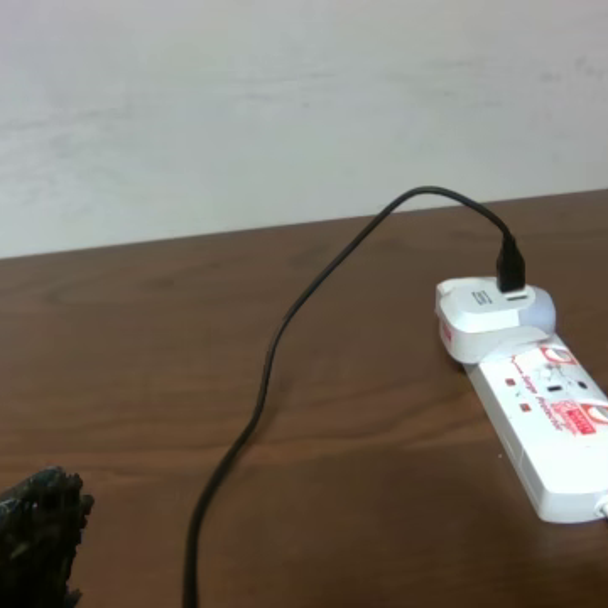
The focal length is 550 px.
I want to know how far the socket seen at (549, 406) is from the camera. [mm] No need to be exact. Somewhere near 301 mm.
Test item: indicate whether the socket seen at (549, 406) is located left or right of the gripper. The socket seen at (549, 406)? right.
